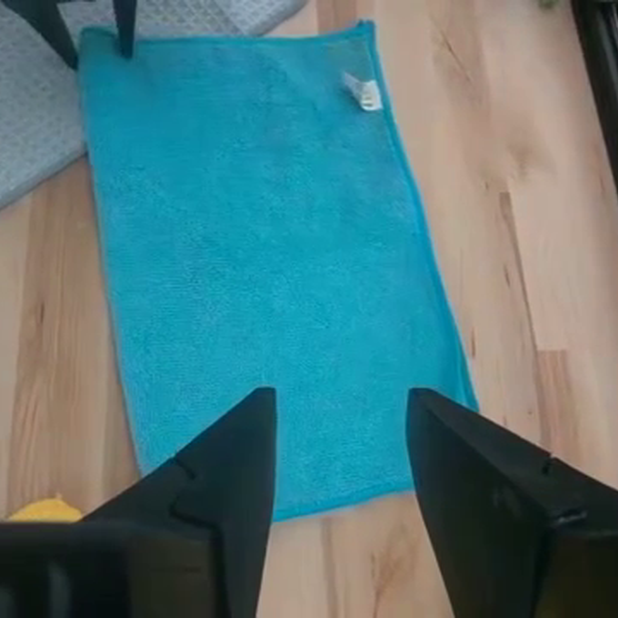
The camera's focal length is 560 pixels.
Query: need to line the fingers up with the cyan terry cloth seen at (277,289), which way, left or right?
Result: left
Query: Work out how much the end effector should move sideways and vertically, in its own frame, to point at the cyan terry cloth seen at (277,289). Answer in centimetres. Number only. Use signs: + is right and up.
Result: [-1.8, -4.4]
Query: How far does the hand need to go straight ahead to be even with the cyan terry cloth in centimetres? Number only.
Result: 20.8
